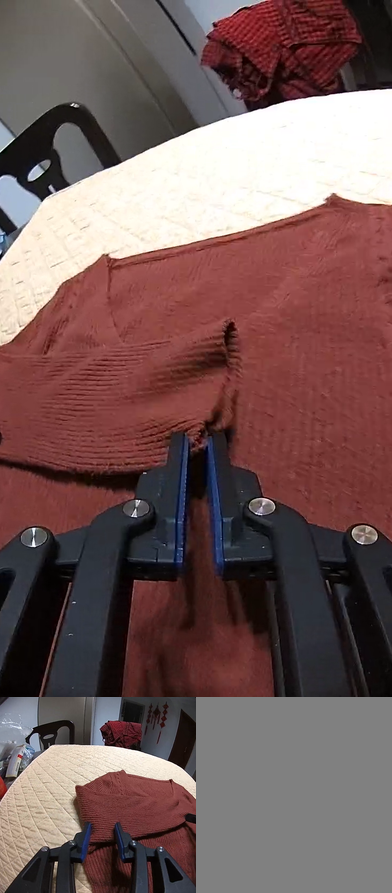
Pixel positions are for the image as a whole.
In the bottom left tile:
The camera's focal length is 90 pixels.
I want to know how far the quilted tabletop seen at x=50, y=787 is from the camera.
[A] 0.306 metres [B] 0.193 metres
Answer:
B
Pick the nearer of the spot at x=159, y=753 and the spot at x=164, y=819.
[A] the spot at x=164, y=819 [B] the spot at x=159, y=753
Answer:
A
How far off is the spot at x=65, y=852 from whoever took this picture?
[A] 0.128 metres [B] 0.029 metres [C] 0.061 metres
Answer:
C
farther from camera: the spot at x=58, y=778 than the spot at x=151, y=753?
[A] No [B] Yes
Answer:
A
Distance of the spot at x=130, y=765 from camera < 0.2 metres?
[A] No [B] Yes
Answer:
A
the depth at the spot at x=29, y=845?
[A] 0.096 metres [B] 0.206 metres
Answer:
A
